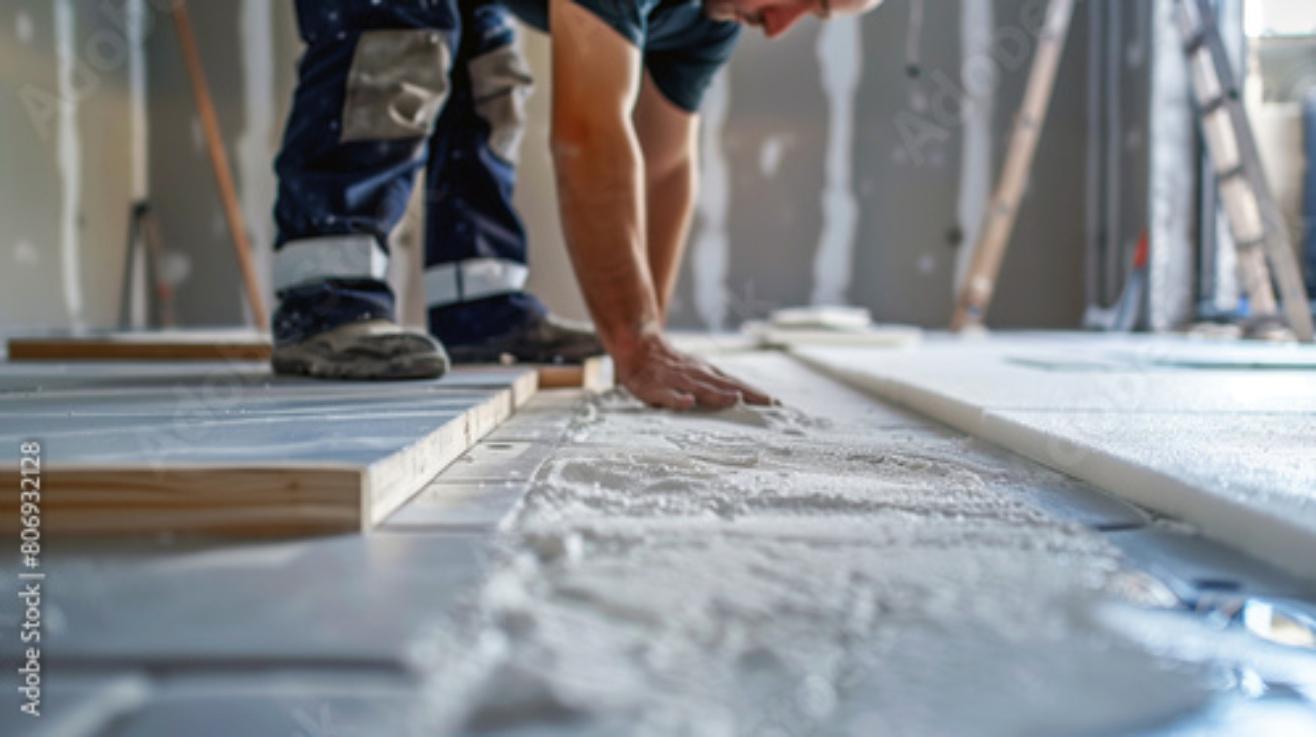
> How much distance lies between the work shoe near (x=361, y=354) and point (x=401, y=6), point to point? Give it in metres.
~0.48m.
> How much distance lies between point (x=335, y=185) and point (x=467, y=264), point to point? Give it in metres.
~0.38m.
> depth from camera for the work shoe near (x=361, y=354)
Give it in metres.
~1.57m.
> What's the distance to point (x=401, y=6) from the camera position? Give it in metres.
~1.62m.
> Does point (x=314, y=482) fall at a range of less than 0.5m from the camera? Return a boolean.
False
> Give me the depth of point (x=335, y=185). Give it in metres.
~1.59m.
